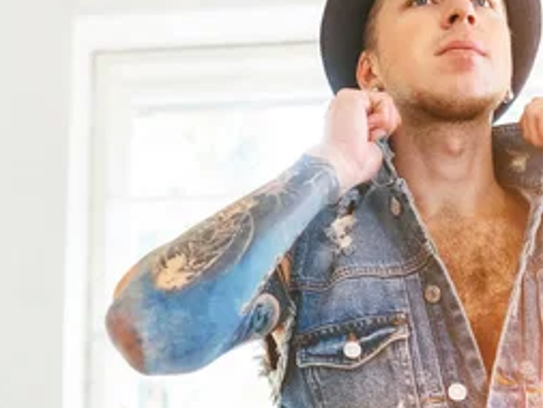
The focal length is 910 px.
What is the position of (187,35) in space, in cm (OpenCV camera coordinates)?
(-25, -50, 276)

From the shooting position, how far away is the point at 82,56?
2.73 metres

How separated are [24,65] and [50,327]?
29.5 inches

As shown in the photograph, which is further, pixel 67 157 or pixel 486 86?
pixel 67 157

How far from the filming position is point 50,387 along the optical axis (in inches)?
91.9

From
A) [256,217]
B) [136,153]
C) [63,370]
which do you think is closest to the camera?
[256,217]

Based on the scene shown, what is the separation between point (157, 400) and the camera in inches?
101

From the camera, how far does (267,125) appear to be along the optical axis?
2.74 m

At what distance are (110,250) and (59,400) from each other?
1.62 feet

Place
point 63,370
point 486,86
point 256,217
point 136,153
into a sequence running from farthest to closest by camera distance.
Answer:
point 136,153 → point 63,370 → point 486,86 → point 256,217

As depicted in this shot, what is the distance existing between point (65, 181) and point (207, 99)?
523 millimetres

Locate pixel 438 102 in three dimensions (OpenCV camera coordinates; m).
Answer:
(0.26, -0.16, 1.41)

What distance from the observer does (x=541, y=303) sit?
123 cm

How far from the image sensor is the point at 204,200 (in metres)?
2.68

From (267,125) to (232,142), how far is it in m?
0.11

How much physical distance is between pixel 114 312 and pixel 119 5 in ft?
5.63

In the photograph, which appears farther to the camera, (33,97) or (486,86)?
(33,97)

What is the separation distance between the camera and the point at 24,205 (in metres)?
2.49

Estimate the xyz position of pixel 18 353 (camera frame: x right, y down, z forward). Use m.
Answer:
(-0.65, 0.39, 2.37)

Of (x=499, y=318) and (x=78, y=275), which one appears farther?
(x=78, y=275)

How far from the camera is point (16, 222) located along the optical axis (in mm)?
2474

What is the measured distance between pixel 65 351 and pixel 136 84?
0.87m

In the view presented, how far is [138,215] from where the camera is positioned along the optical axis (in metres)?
2.71
